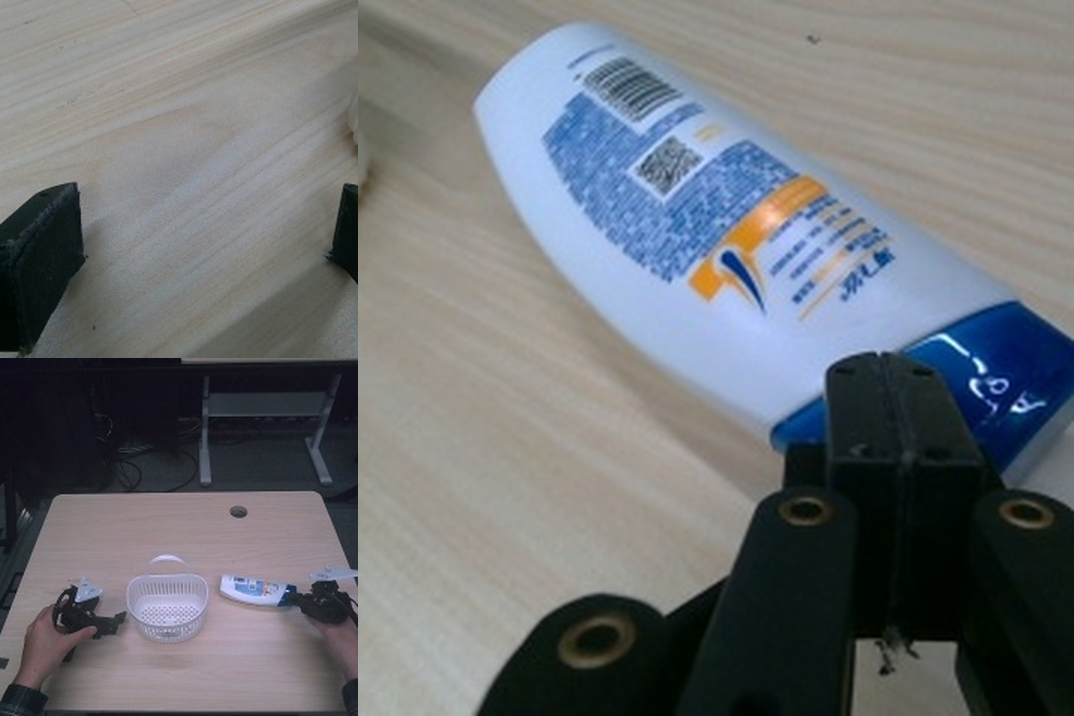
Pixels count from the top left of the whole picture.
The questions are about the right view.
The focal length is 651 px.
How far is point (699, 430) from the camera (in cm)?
14.9
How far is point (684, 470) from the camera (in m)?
0.144
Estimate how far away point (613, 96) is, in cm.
15.0
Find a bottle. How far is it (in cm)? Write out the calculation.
Position in the image: (750, 255)
Opposite edges: (695, 381), (832, 174)
Size in pixels = √((832 - 695)² + (381 - 174)²) = 248 px
Actual size ≈ 5.2 cm
Depth = focal length · actual size / size in pixels = 651 · 5.2 / 248 = 13.7 cm
